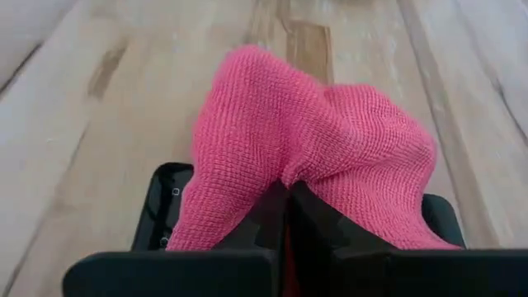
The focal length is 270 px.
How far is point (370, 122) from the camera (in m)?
0.11
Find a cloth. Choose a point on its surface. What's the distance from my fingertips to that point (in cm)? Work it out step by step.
Where the fingertips would meet: at (288, 195), depth ≈ 10.9 cm
Cloth: at (284, 178), depth ≈ 10.5 cm
Ahead = object depth − fingertip depth = 10.5 − 10.9 = -0.4 cm
Right of the fingertips ≈ -0.2 cm
Down from the fingertips ≈ -0.7 cm
Distance = √(ahead² + right² + down²) = √((-0.4)² + (-0.2)² + (-0.7)²) = 0.8 cm
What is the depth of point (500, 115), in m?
0.19
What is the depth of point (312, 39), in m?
0.20
